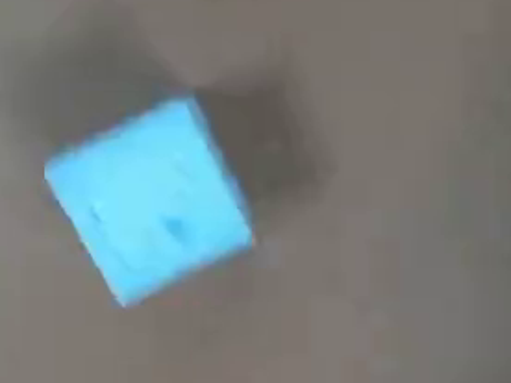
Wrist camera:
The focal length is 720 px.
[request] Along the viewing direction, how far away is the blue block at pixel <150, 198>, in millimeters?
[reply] About 270 mm.
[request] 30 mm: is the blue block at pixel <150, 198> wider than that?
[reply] Yep.
